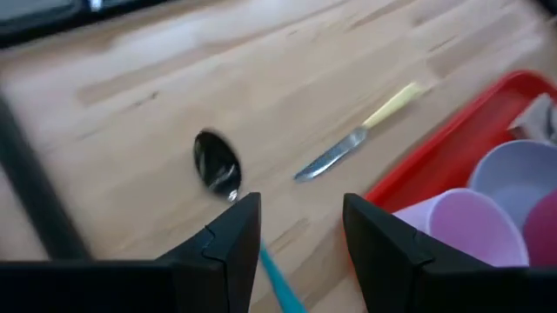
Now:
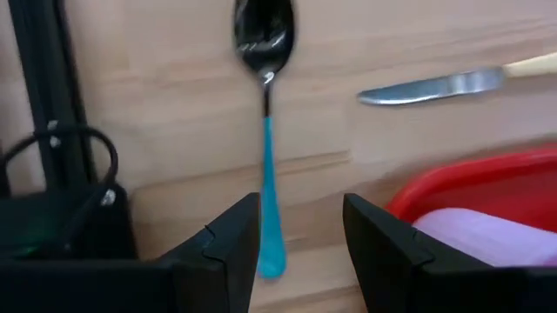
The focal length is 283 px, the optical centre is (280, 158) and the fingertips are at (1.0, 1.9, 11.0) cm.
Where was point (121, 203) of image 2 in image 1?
out of view
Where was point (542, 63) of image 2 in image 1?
[379, 115]
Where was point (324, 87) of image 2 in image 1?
[270, 184]
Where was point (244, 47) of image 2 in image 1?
[212, 184]
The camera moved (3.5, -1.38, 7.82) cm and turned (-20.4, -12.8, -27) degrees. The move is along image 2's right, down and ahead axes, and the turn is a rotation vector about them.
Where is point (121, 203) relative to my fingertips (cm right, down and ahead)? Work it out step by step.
In image 1: out of view, so can't triangulate
Estimated depth ≈ 17.5 cm
Right of the camera = (x − centre x) × depth / focal length = (121 − 280) × 17.5 / 283 = -9.8 cm
Down from the camera = (y − centre y) × depth / focal length = (203 − 158) × 17.5 / 283 = 2.8 cm
Offset = (right, down, depth) − fingertips = (-9.8, 2.8, 17.5) − (1.0, 1.9, 11.0) = (-10.8, 0.9, 6.5) cm
If I closed now, would that point be between the fingertips? no
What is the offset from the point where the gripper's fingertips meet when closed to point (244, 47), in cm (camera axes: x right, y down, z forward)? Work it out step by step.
In image 1: (212, 184)
Lens distortion: small
Without the rotation = (212, 184) rotated by (20.4, 12.8, 27) degrees = (293, 65)
Disparity in x = 293 − 244 = 49 px
Pixels from centre = 293 − 280 = 13 px
Depth = (focal length × move right − pixels from centre × move ahead) / disparity = (283 × 3.5 − 13 × 7.82) / 49 = (990.5 − 101.66) / 49 = 888.84 / 49 = 18.1 cm
Right of the camera = (x − centre x) × depth / focal length = (244 − 280) × 18.1 / 283 = -2.3 cm
Down from the camera = (y − centre y) × depth / focal length = (47 − 158) × 18.1 / 283 = -7.1 cm
Offset = (right, down, depth) − fingertips = (-2.3, -7.1, 18.1) − (1.0, 1.9, 11.0) = (-3.3, -9.0, 7.1) cm
If I closed now, would that point be between the fingertips? no
